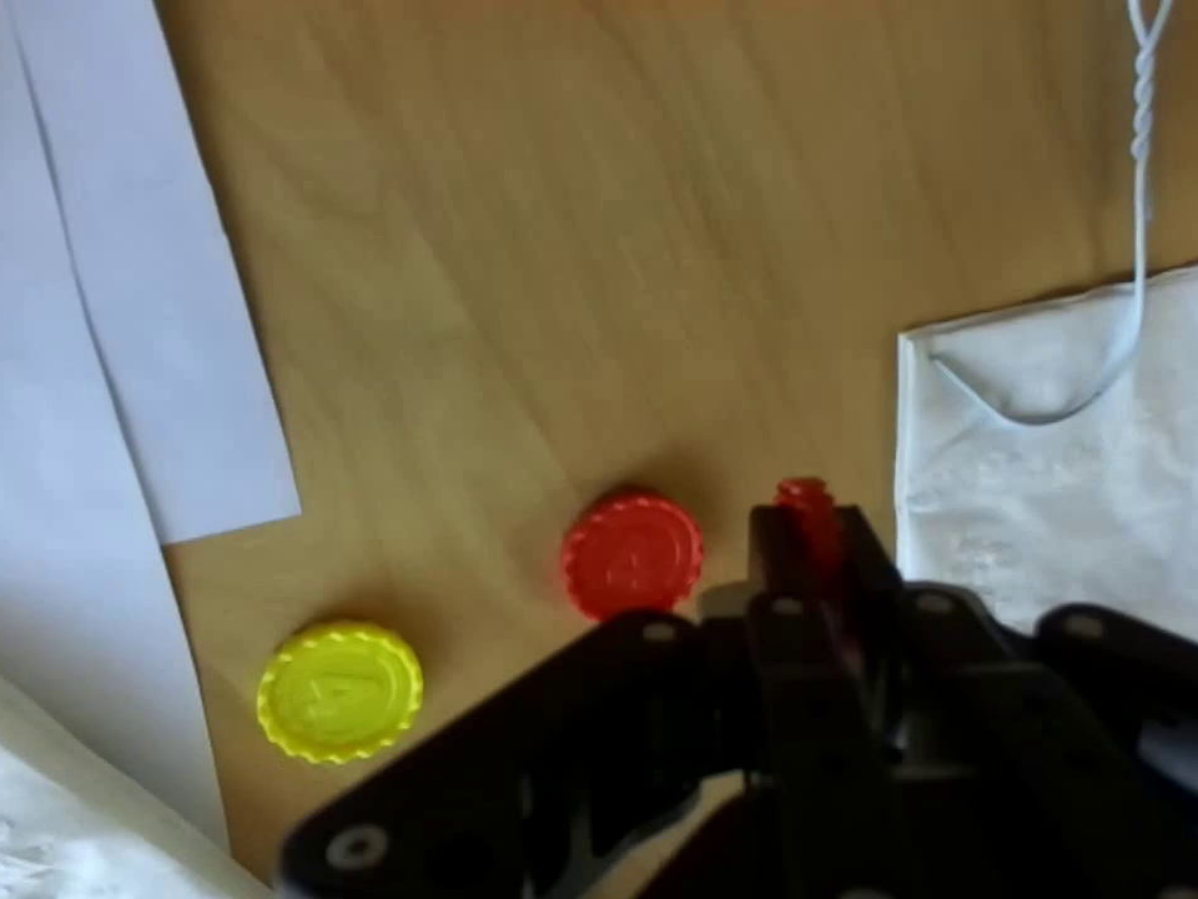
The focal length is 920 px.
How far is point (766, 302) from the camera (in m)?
0.186
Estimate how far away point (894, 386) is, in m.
0.203
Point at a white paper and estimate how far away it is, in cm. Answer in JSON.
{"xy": [206, 411], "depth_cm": 15.9}
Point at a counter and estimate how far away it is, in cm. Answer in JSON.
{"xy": [543, 224], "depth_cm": 16.5}
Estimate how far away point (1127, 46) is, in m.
0.189
